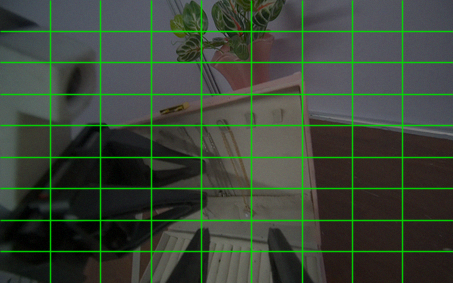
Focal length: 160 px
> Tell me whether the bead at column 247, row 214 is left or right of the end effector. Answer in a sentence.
Pretty sure it's right.
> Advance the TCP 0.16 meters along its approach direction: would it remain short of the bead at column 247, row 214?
no
